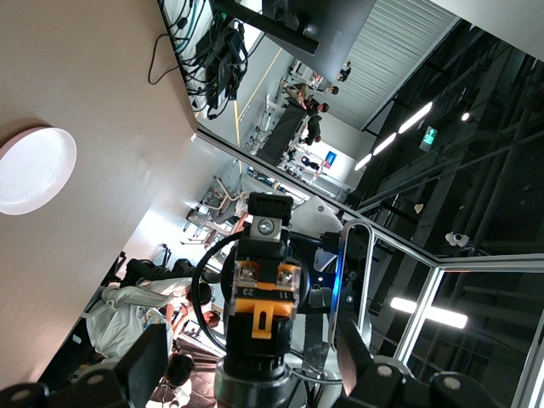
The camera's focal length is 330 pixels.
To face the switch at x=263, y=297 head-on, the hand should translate 0.1 inches right and 0.2 inches up.
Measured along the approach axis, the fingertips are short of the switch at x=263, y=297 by 1.3 inches.
